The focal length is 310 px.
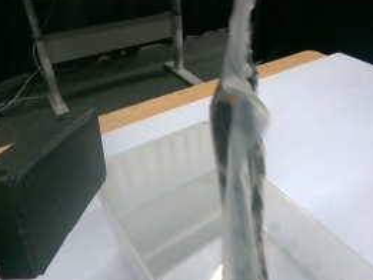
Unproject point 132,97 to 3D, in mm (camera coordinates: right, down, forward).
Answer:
(-298, -238, 1795)

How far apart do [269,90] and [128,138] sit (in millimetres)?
258

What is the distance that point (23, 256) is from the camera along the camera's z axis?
0.07 m

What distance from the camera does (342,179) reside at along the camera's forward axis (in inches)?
13.97

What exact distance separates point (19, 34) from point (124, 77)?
2.024ft

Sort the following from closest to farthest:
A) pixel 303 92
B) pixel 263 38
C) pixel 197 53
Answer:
pixel 303 92
pixel 263 38
pixel 197 53

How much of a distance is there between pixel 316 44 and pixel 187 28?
1199 millimetres

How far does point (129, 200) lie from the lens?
281 millimetres

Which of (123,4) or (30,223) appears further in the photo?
(123,4)

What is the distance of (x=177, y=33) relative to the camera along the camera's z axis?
6.036 ft

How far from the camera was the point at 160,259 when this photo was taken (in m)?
0.29

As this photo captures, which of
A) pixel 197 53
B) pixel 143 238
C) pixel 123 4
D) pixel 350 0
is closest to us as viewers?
pixel 143 238

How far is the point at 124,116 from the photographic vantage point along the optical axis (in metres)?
0.50

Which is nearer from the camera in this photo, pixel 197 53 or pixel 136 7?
pixel 136 7

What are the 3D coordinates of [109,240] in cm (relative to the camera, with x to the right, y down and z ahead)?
(-7.1, 9.5, 30.8)

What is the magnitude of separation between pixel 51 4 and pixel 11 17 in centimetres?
26.9

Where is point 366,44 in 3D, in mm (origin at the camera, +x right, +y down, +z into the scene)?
(736, -389, 1171)

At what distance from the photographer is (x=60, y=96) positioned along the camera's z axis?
1836 mm

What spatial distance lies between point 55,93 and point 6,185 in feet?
5.68

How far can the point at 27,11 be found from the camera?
4.598 feet

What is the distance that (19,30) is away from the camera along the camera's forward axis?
1.87 metres

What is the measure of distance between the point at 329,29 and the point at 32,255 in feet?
5.06

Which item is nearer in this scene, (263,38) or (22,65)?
(263,38)
